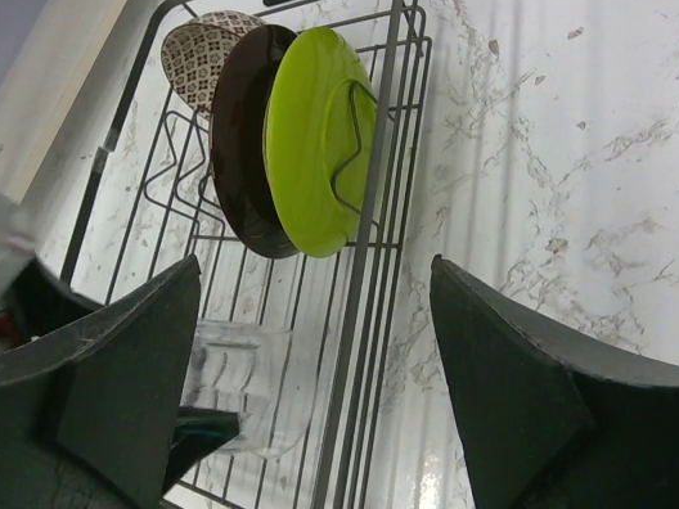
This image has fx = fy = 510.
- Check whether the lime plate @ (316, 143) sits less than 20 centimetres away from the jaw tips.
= yes
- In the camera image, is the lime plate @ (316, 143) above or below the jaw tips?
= above
